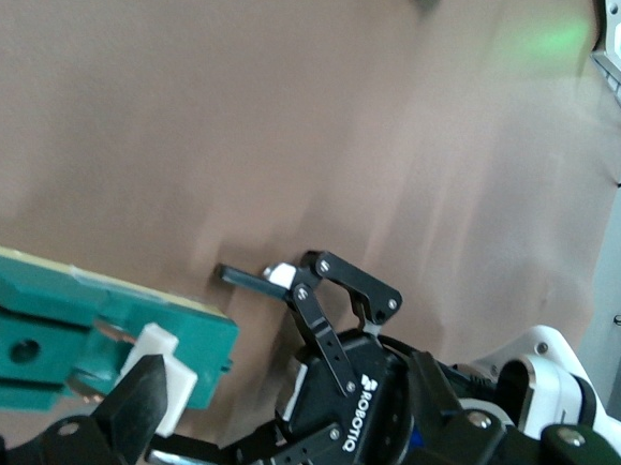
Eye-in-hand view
**Tell me if the white toggle at (179, 384) is further right than the fingers.**
No

